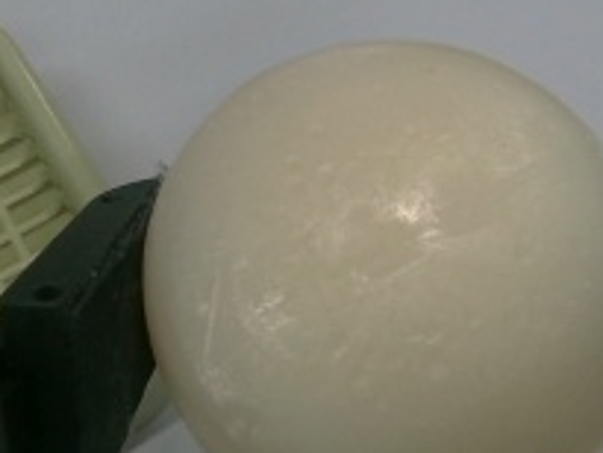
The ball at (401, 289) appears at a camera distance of 0.068 m.
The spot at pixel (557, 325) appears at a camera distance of 0.068 m.
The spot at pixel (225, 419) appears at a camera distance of 0.070 m.
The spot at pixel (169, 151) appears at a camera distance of 0.200 m.
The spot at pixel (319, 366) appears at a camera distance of 0.068 m.
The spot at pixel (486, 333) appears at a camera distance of 0.067 m.
